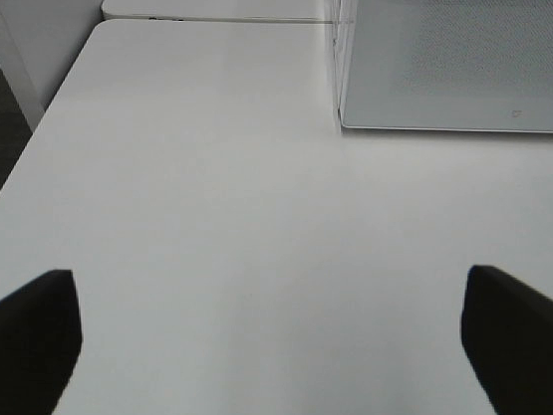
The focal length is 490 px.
[request] Range to the boxy white microwave oven at pixel (476, 50)? No need to be exact. Don't use digits.
[reply] forty-two centimetres
[request] Looking at this photo, what's the depth of the bare white table at pixel (236, 208)? No need to be exact. Don't use digits.
[reply] forty-five centimetres
[request] am i right that the spot at pixel (311, 53) is further from camera than the spot at pixel (199, 413)
[reply] yes
[request] camera to the spot at pixel (308, 139) distance pls
No need to be exact. Don't use digits.
[reply] fifty-one centimetres
[request] Out of the spot at pixel (308, 9) and the spot at pixel (518, 111), which is closer in?
[reply] the spot at pixel (518, 111)
[request] The spot at pixel (232, 174) and the spot at pixel (442, 286): which is further from the camera?
[reply] the spot at pixel (232, 174)
[request] How far are the bare white table at pixel (236, 208) and the boxy white microwave oven at pixel (476, 50) from each other? No need to be exact. Don't use digits.
[reply] twenty-five centimetres
[request] How far would I have to move to get from the spot at pixel (518, 111) to the spot at pixel (308, 9) in a straight line? No need to be exact. Don't use digits.
[reply] thirty-three centimetres
